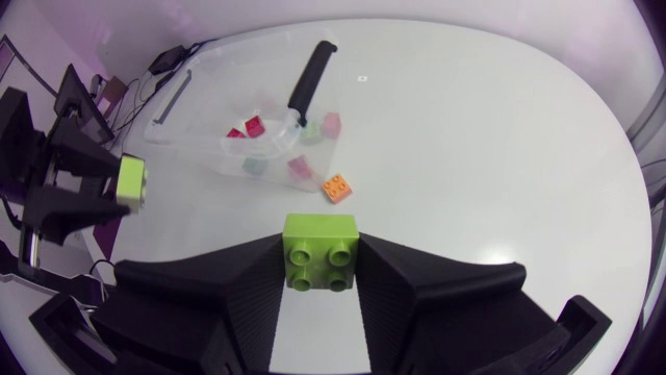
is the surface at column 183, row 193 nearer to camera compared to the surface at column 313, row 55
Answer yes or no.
no

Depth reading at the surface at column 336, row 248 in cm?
Estimated at 9.0 cm.

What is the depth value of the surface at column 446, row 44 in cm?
That's 43.1 cm.

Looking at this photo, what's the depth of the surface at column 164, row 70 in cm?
About 85.0 cm.

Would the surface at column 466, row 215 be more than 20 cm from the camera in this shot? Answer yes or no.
yes

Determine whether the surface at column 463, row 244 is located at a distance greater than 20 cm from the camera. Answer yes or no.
yes

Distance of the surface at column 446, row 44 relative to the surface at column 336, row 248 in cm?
Close to 55.2 cm.

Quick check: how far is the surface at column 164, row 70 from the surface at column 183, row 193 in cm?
Roughly 79.5 cm in a straight line.

